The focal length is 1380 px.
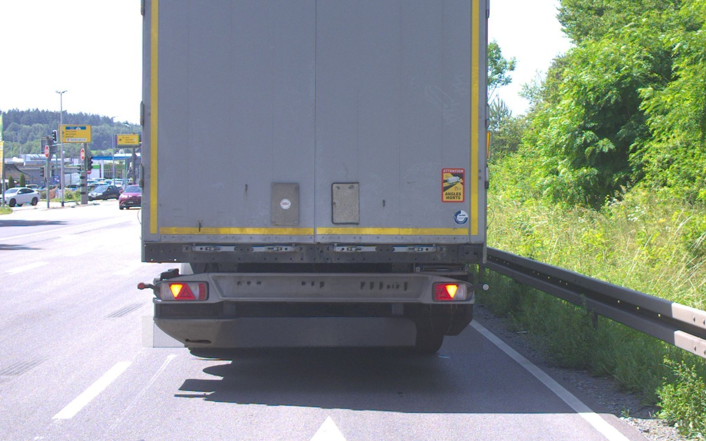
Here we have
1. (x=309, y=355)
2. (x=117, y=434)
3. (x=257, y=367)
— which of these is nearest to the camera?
(x=117, y=434)

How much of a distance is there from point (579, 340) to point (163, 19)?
5143 mm

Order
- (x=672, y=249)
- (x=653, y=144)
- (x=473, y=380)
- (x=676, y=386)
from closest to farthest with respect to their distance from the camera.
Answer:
(x=676, y=386), (x=473, y=380), (x=672, y=249), (x=653, y=144)

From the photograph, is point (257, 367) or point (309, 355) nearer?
point (257, 367)

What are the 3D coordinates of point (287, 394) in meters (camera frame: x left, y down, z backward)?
(0.49, 1.31, -10.44)

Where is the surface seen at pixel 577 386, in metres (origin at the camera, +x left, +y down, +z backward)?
(-1.80, 1.33, -11.08)

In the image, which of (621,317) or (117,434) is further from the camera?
(621,317)

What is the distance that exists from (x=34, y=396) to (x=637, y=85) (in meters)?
22.3

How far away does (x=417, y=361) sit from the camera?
41.5 feet

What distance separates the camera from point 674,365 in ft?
35.2

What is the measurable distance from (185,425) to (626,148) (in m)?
22.8

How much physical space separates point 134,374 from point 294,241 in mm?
2346

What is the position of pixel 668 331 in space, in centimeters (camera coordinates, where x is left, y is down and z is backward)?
(-231, 80, -1006)

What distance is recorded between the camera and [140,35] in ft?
32.4

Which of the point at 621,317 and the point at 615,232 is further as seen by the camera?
the point at 615,232

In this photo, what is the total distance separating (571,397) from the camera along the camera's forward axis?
34.3 feet

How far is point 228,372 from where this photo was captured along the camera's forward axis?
11.7 meters

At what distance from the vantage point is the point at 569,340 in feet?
43.3

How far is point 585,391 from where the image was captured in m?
11.0

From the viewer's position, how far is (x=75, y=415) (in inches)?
371

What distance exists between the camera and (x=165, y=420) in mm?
9365

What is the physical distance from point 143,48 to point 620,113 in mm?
22164

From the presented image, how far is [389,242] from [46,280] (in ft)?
43.2
